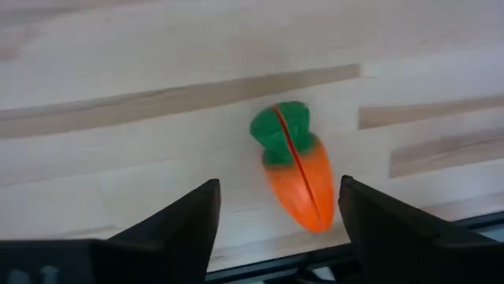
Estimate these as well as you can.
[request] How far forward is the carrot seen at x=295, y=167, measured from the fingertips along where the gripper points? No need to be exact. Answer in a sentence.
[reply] Ignoring sideways offset, the carrot seen at x=295, y=167 is ahead of the fingertips along the approach axis by 0.03 m.
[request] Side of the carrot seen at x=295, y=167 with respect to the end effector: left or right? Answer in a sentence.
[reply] The side of the gripper that the carrot seen at x=295, y=167 is on is the right.
